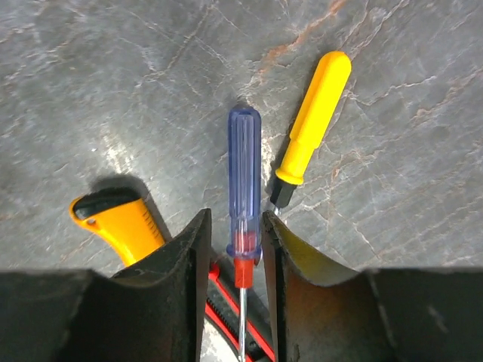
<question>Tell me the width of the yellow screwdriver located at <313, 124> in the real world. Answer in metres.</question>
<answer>The yellow screwdriver located at <313, 124> has a width of 0.020 m.</answer>
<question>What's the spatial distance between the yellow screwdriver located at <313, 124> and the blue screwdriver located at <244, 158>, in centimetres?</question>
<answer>The direct distance between the yellow screwdriver located at <313, 124> and the blue screwdriver located at <244, 158> works out to 4.6 cm.</answer>
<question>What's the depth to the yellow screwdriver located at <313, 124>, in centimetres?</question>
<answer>The estimated depth of the yellow screwdriver located at <313, 124> from the camera is 17.7 cm.</answer>
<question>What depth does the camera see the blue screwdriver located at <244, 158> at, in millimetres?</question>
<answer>The distance between the lens and the blue screwdriver located at <244, 158> is 174 mm.</answer>
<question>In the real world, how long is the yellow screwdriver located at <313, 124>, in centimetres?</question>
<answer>The longest visible dimension of the yellow screwdriver located at <313, 124> is 10.2 cm.</answer>
